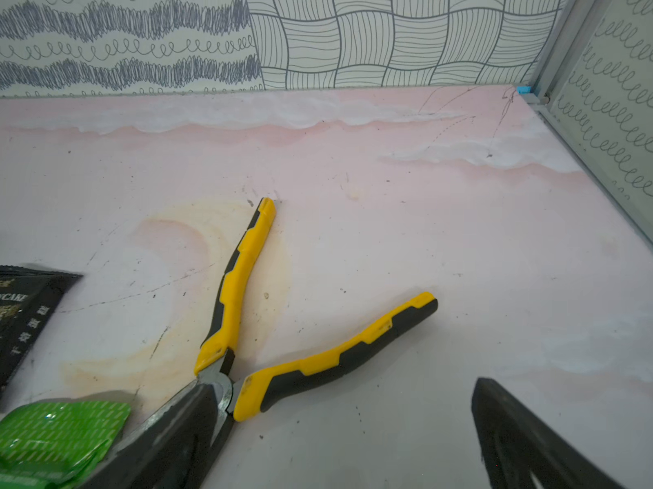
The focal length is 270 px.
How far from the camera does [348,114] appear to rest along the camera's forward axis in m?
0.32

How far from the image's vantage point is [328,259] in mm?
201

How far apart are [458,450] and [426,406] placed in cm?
2.2

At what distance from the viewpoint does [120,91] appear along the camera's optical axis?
0.40 meters

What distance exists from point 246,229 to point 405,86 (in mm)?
312

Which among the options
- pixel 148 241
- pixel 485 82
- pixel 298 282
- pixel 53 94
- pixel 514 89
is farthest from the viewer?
pixel 53 94

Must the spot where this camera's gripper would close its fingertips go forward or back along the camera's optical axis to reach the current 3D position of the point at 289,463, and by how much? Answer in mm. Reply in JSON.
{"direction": "forward", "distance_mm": 38}

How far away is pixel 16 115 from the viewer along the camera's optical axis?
1.134 ft

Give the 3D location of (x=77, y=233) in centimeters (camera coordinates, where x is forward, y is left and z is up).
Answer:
(23.0, 19.8, 0.8)

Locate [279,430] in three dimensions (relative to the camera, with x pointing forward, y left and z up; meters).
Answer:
(0.142, 0.023, -0.088)

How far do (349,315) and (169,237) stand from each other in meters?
0.15

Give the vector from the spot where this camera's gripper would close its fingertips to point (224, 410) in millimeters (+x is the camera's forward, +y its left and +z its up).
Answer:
(39, 54, -25)

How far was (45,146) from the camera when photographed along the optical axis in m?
0.30

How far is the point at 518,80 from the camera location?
37.3 centimetres

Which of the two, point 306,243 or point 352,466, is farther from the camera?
point 306,243

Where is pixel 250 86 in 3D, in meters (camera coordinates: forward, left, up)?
(0.390, 0.105, 0.208)

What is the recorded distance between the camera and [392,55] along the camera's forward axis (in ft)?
1.17

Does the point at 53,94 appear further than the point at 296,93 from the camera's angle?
Yes

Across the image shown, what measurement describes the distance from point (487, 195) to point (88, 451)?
300mm

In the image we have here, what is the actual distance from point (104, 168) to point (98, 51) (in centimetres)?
19.5

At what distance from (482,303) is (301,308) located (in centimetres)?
11.8

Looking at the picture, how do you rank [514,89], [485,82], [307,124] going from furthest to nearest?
1. [485,82]
2. [514,89]
3. [307,124]

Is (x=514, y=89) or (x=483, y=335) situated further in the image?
(x=514, y=89)

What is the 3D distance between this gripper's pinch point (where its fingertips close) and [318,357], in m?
0.05

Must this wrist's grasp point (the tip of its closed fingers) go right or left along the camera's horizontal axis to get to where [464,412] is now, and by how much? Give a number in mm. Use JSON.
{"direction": "right", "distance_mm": 67}

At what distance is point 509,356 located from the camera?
0.510 feet

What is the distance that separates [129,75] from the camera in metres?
0.38
